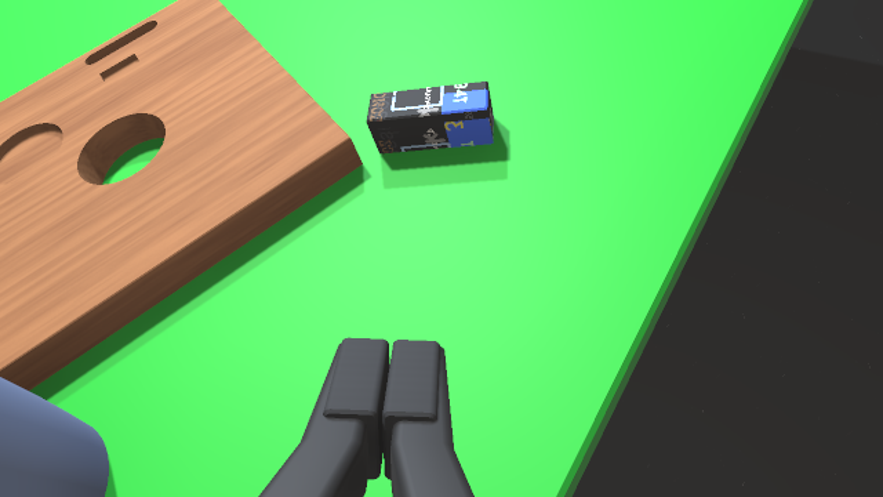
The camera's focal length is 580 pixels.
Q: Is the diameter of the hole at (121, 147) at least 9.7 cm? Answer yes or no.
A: no
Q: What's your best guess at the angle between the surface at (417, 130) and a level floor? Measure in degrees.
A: 90
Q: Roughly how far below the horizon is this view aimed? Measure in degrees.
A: 56
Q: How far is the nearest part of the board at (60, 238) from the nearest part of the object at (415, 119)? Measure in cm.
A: 0.9
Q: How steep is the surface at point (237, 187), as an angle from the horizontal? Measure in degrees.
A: 0
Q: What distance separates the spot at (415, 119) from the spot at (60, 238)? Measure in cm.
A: 17.1
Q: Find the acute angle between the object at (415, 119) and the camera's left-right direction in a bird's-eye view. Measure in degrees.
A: 3
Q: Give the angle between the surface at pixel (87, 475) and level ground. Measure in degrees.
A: 85
